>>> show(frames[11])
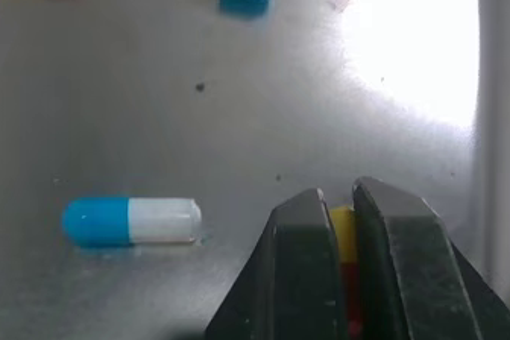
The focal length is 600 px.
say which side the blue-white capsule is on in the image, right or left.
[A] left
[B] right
[A]

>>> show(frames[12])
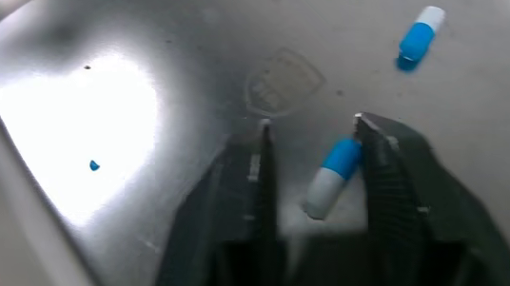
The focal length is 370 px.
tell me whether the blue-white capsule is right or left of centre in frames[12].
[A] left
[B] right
[B]

